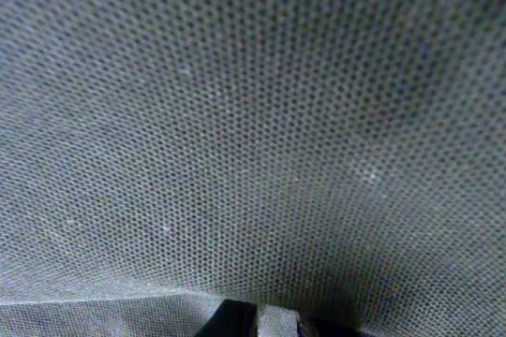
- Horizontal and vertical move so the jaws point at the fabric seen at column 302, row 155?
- 0.005 m to the right / 0.047 m up
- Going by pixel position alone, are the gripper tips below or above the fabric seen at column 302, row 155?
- below
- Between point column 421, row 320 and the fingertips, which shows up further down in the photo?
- point column 421, row 320
